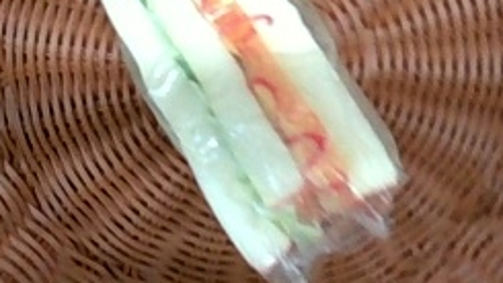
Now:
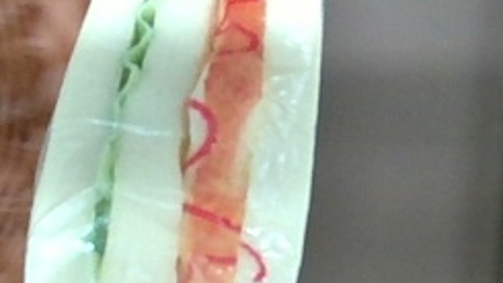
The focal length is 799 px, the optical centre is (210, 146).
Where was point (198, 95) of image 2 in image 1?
out of view
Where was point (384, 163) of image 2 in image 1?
out of view
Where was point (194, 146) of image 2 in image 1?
out of view
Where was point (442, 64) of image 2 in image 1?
out of view
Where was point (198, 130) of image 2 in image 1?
out of view
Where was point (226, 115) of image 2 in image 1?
out of view
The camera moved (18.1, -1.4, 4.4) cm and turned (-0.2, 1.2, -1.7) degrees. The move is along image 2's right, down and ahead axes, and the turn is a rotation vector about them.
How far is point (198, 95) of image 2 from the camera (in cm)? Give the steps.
Same point in image 1: out of view, so can't triangulate
Estimated depth ≈ 14.0 cm
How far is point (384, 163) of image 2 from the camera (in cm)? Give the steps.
Same point in image 1: out of view, so can't triangulate
Estimated depth ≈ 28.5 cm
